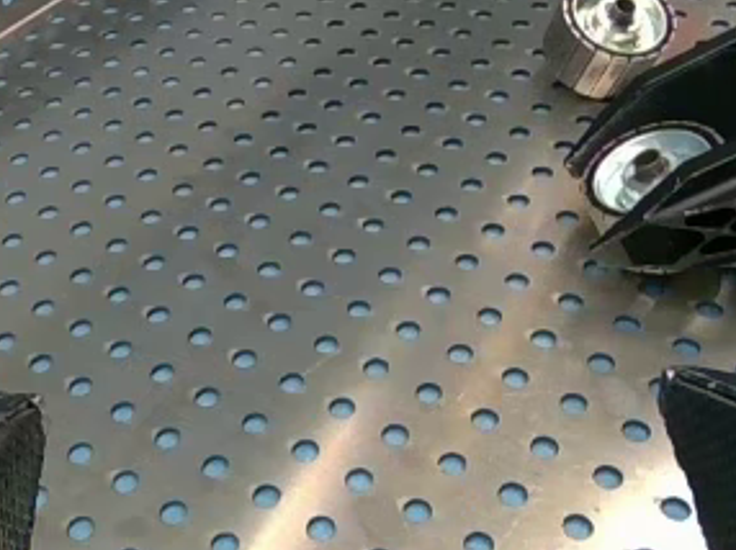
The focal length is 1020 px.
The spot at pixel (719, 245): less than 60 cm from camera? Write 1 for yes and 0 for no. 1
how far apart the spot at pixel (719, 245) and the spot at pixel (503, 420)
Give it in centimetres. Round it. 7 cm
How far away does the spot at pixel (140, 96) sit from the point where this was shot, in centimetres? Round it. 33 cm
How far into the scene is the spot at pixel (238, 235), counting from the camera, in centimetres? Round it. 28 cm
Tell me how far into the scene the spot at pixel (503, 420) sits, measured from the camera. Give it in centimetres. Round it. 23 cm
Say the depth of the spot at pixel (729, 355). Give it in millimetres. 246 mm
